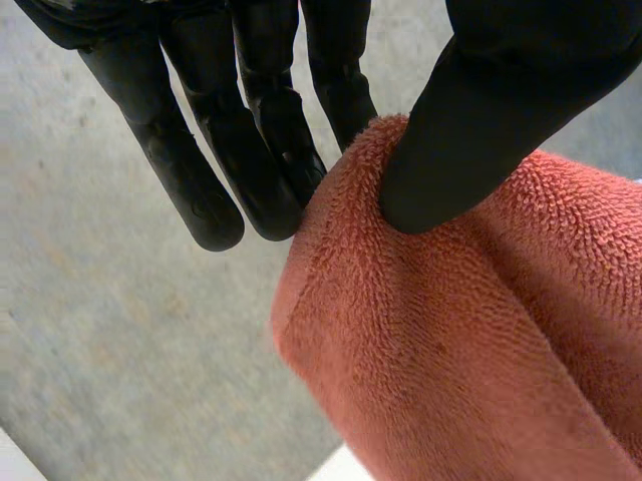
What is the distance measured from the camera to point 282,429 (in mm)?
729

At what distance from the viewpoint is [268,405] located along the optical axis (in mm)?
728

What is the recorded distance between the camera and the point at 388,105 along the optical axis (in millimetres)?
889

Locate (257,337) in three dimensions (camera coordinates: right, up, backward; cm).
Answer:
(-12.1, -17.5, -73.8)

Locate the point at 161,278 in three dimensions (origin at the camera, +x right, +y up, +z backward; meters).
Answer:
(-0.291, -0.062, -0.710)

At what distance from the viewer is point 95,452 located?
2.152 ft

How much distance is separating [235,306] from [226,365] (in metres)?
0.11

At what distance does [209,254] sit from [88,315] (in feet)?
0.74

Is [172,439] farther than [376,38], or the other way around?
[376,38]

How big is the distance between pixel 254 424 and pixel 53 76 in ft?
2.37

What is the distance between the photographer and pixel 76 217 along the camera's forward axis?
686mm

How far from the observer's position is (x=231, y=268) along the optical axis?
74.0cm

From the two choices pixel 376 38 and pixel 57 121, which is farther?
pixel 376 38

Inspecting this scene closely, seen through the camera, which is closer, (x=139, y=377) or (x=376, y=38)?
(x=139, y=377)

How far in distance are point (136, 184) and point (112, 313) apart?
23.3 cm

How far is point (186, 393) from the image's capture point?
69.9 cm

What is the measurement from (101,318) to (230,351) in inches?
9.01

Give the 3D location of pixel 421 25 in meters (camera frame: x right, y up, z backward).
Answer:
(0.233, 0.511, -0.913)

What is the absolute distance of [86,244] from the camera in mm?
686

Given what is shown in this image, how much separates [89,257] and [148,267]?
3.92 inches

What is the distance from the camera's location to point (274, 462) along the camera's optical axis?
0.72 m
